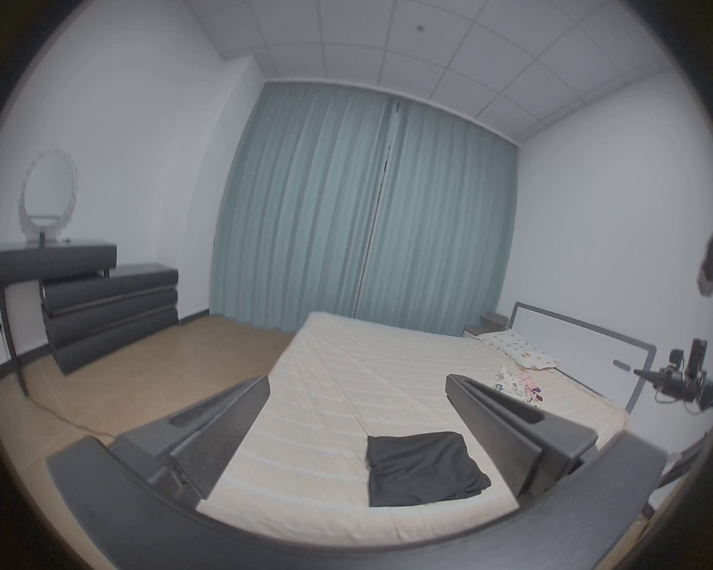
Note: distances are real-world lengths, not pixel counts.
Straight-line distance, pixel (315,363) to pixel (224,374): 81 centimetres.
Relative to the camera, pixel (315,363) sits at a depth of 84 centimetres.
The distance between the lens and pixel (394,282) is 192 centimetres.
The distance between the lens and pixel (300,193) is 177 centimetres.
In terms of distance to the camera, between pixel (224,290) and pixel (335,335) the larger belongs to pixel (224,290).
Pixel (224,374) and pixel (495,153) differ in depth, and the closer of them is pixel (224,374).
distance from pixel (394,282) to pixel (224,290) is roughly 186 centimetres
